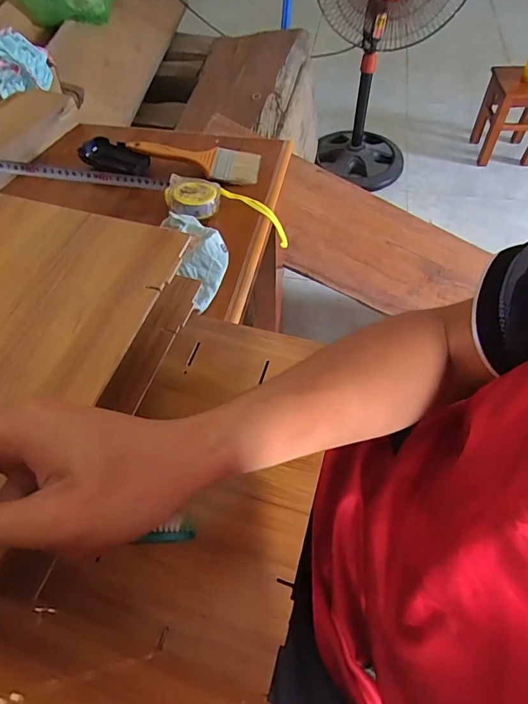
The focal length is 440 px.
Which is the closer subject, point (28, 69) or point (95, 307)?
point (95, 307)

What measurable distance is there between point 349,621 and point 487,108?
5.268 feet

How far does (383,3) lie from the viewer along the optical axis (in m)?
1.037

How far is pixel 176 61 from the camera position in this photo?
1302 millimetres

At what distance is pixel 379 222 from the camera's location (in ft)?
3.389

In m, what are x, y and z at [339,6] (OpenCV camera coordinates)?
(0.196, -0.893, 1.069)

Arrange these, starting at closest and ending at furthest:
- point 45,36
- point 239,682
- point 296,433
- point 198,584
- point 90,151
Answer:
point 296,433 → point 239,682 → point 198,584 → point 90,151 → point 45,36

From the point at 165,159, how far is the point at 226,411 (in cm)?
47.6

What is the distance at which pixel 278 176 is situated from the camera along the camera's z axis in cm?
64.4

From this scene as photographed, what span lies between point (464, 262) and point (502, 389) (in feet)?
2.963

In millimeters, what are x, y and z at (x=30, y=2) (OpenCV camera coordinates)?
(-618, -927, 1081)

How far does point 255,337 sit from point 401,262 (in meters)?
0.670

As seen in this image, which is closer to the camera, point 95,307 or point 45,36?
point 95,307

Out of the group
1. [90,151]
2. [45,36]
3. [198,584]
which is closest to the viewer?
[198,584]

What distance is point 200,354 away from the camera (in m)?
0.448

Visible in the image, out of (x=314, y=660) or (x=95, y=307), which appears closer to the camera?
(x=95, y=307)

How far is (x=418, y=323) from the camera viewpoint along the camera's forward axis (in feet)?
1.154

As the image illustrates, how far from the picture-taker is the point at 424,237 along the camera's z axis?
106.6cm

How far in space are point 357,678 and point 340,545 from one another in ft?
0.326

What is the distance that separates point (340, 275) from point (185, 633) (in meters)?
0.745

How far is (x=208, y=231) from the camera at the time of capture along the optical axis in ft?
1.669

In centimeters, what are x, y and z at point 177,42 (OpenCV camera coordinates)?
(-27.9, -100.0, 133.4)

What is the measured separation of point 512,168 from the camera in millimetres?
1476
